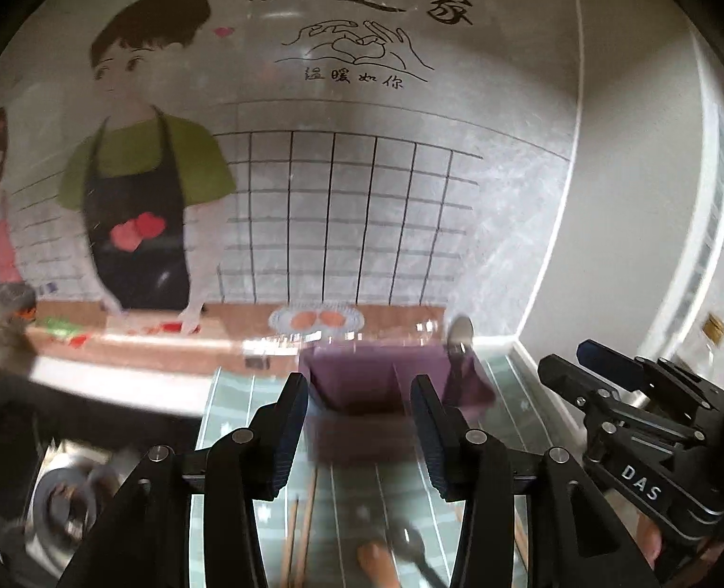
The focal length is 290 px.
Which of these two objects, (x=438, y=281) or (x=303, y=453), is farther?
(x=438, y=281)

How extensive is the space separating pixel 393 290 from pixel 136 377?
1.288ft

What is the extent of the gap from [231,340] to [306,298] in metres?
0.119

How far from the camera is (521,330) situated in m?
0.412

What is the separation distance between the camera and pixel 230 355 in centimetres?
34.7

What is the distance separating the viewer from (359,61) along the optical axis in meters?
0.210

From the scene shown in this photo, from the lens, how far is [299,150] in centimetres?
25.0

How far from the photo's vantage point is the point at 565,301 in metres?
0.320

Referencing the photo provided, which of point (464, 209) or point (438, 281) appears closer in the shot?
point (464, 209)

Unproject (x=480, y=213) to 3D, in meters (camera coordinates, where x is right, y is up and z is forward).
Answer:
(0.137, 0.094, 0.309)

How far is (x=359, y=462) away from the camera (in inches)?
10.80

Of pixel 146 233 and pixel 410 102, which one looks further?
pixel 146 233

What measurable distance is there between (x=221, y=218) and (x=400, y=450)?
302mm

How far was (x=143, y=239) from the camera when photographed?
0.262 meters

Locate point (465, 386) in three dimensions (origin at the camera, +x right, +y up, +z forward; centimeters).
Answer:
(11.4, -10.1, 29.3)

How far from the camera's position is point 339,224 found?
0.970ft

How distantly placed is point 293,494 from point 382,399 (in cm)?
14.7
